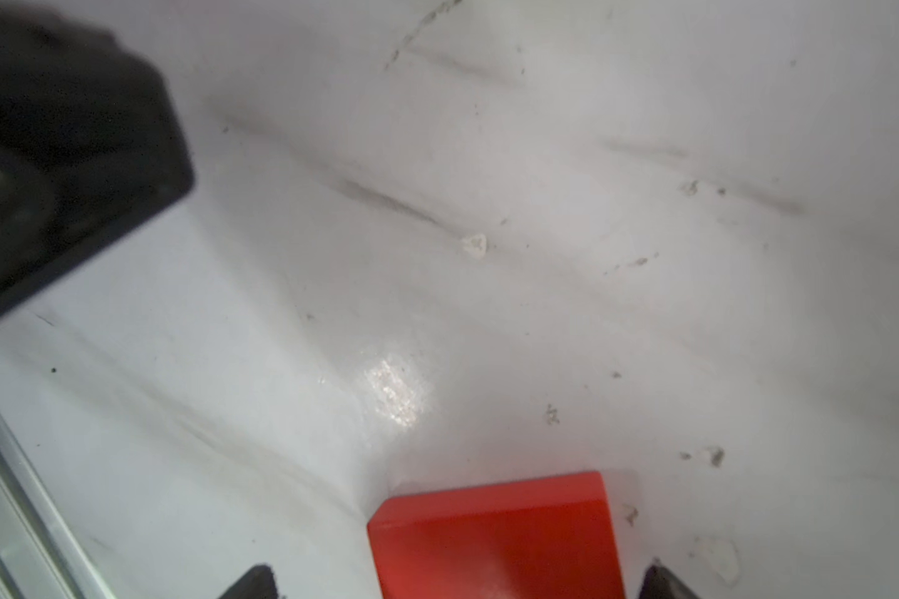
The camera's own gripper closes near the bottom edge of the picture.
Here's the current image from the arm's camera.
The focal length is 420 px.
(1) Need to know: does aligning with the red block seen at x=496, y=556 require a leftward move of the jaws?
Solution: No
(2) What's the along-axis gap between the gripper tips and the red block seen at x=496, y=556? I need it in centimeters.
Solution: 0.8
